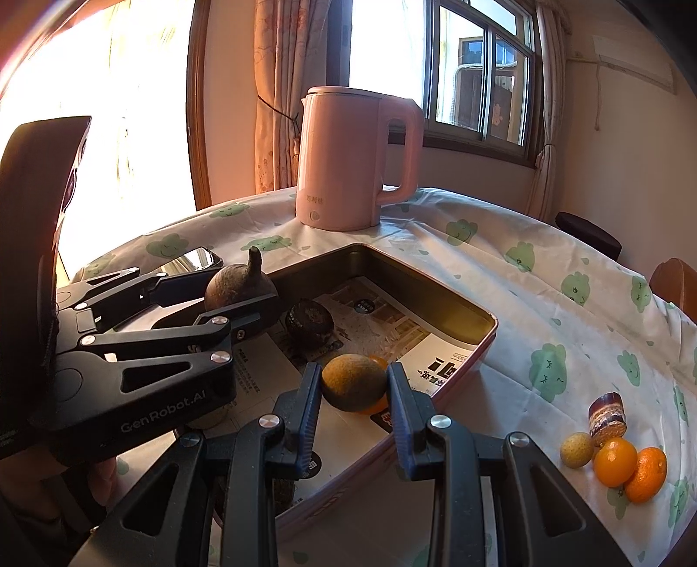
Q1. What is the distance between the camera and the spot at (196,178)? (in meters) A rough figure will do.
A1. 0.82 m.

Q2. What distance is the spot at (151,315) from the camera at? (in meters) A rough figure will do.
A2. 0.22 m.

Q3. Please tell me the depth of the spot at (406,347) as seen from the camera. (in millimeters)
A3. 205 mm.

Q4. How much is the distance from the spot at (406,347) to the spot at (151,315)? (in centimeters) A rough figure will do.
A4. 25 cm.

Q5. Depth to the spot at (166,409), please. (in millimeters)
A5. 63 mm.

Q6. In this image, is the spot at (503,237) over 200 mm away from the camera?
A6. Yep.

